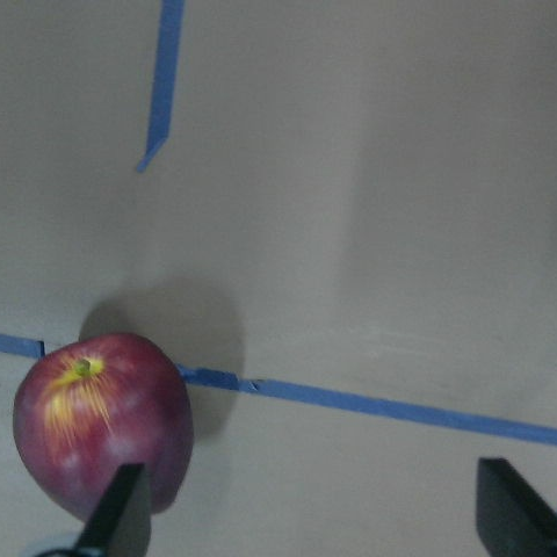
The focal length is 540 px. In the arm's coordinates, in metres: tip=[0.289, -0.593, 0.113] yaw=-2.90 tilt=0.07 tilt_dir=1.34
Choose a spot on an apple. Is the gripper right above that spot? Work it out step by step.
Apple: pixel (100, 405)
Spot straight below the gripper: (300, 351)
Gap right in the image ≈ -0.083 m
Gap up in the image ≈ -0.001 m
Image right, in the arm's axes = (cos(yaw), sin(yaw)) = (cos(-2.90), sin(-2.90)) = (-0.971, -0.239)
Image up, in the arm's axes = (-sin(yaw), cos(yaw)) = (0.239, -0.971)
Move = gap right × image right + gap up × image up = -0.083 × (-0.971, -0.239) + (-0.001) × (0.239, -0.971) = (0.080, 0.021) m
Goal = tip + move = (0.289, -0.593) + (0.080, 0.021) = (0.369, -0.572) m
Length of the move = √(0.080² + 0.021²) = 0.083 m
Lined up (within 0.02 m)? 0.083 ≥ 0.02, so no
